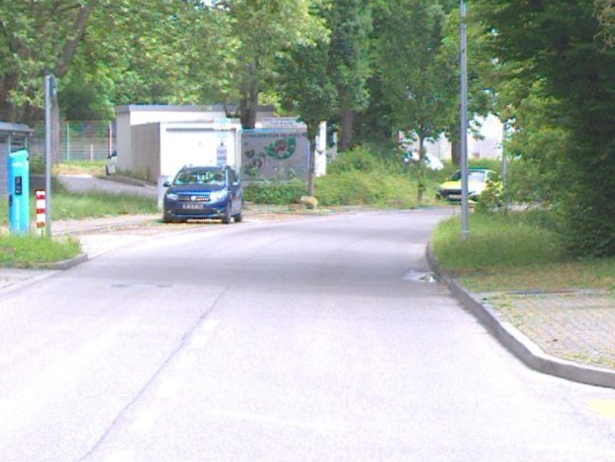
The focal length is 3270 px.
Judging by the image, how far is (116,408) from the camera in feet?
71.6

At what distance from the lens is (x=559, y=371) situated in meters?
26.6

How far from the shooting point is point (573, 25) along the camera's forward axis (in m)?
47.7

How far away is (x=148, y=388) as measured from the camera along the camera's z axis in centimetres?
2368
